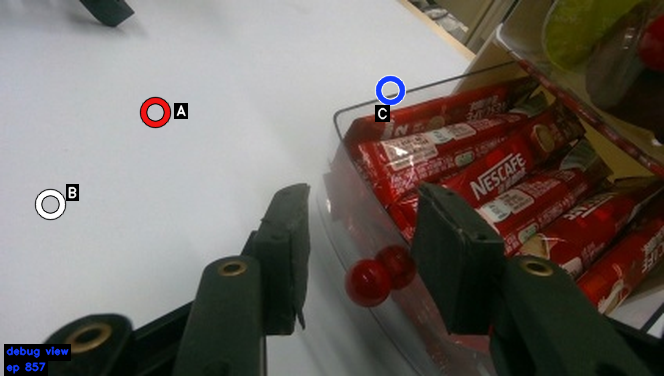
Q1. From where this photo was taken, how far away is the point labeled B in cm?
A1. 15

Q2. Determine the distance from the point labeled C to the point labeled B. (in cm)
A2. 26

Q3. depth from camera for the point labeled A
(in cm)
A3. 20

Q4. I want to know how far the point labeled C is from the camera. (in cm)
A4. 31

